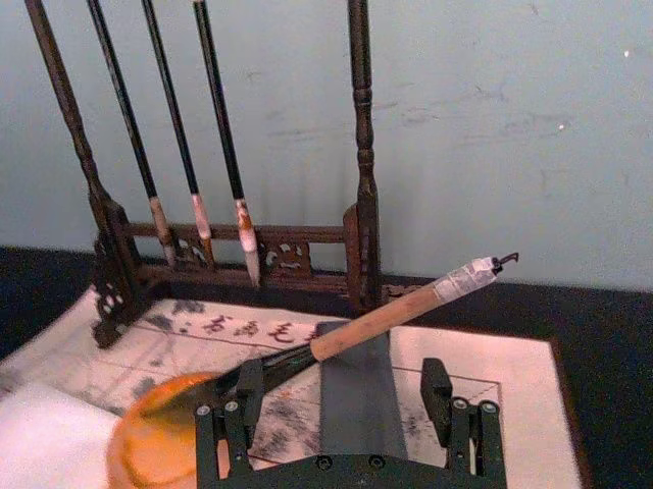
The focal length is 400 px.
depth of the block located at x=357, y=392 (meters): 0.22
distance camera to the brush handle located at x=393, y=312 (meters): 0.23
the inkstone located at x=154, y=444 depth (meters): 0.26
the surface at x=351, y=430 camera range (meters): 0.20
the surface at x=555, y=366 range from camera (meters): 0.30
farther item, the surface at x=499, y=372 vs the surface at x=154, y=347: surface at x=154, y=347
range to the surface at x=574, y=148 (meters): 0.34
